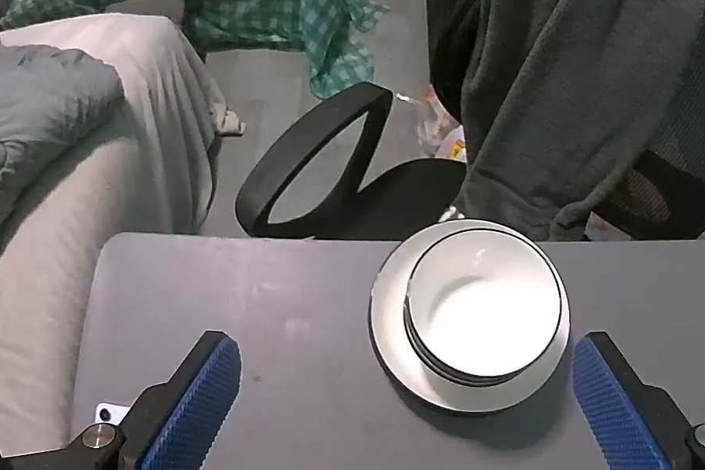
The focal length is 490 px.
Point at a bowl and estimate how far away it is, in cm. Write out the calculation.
Position in the image: (483, 307)
Endpoints: (410, 341), (552, 270)
Size in the image = sqrt((552 - 410)^2 + (341 - 270)^2) = 159 px
True size ≈ 10.3 cm
Distance from the camera = focal length * true size / size in the image = 490 * 10.3 / 159 = 31.7 cm
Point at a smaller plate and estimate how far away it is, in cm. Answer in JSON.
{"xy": [391, 343], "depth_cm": 34.5}
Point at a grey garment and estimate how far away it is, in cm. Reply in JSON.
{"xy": [592, 13], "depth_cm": 45.6}
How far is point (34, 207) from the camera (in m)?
0.648
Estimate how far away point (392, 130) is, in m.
1.292
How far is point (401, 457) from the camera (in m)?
0.341
